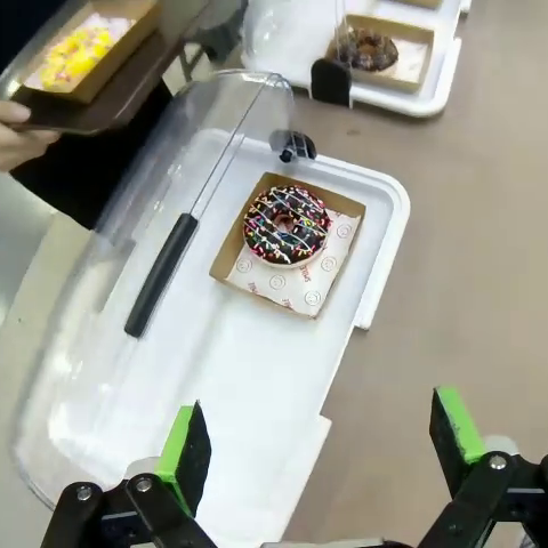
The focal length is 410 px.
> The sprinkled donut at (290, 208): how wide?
9 centimetres
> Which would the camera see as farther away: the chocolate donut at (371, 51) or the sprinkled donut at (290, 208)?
the chocolate donut
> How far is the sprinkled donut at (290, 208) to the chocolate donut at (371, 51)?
28 centimetres
